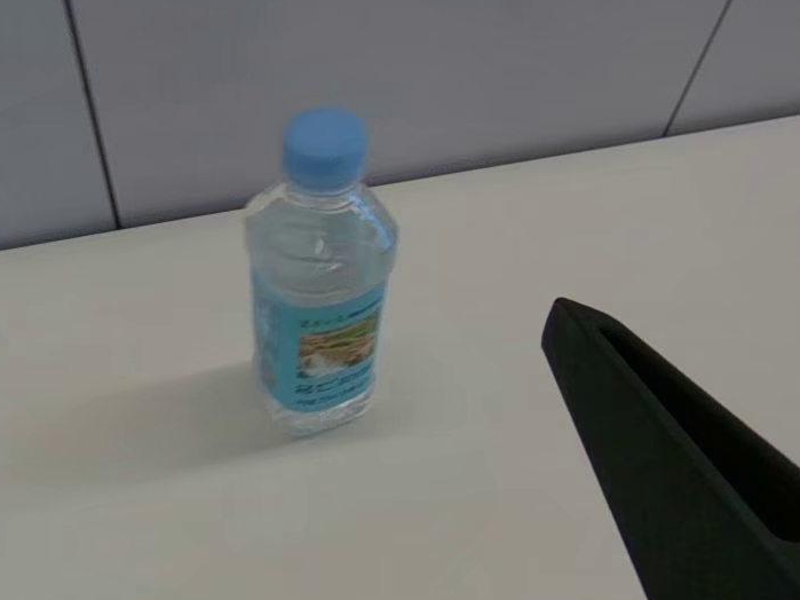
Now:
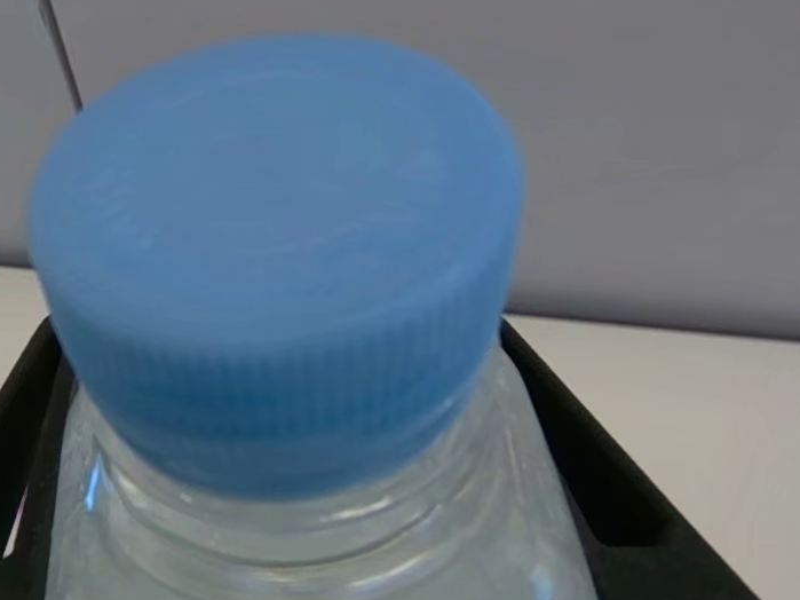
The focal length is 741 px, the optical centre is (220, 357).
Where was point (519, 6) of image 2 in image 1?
[305, 49]
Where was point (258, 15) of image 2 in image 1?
[193, 70]
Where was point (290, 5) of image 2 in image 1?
[208, 63]
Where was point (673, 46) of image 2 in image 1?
[366, 54]
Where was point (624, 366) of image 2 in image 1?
[382, 202]
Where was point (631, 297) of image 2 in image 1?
[375, 169]
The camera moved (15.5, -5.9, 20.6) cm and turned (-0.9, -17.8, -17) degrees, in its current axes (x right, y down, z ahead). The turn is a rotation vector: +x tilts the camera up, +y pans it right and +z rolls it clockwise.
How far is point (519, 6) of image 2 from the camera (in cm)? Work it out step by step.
Same point in image 1: (305, 49)
Lens distortion: small
Corrected for the turn = (305, 49) rotated by (0.9, 17.8, 17) degrees = (657, 80)
Shift in x = 657 - 519 = 138 px
Pixels from centre = 657 - 220 = 437 px
Depth = (focal length * move right - pixels from centre * move ahead) / shift = (741 * 15.5 - 437 * 20.6) / 138 = (11485.5 - 9002.2) / 138 = 2483.3 / 138 = 18.0 cm
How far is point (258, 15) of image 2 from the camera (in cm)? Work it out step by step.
Same point in image 1: (193, 70)
Lens distortion: small
Corrected for the turn = (193, 70) rotated by (0.9, 17.8, 17) degrees = (520, 80)
Shift in x = 520 - 258 = 262 px
Pixels from centre = 520 - 220 = 300 px
Depth = (focal length * move right - pixels from centre * move ahead) / shift = (741 * 15.5 - 300 * 20.6) / 262 = (11485.5 - 6180) / 262 = 5305.5 / 262 = 20.2 cm
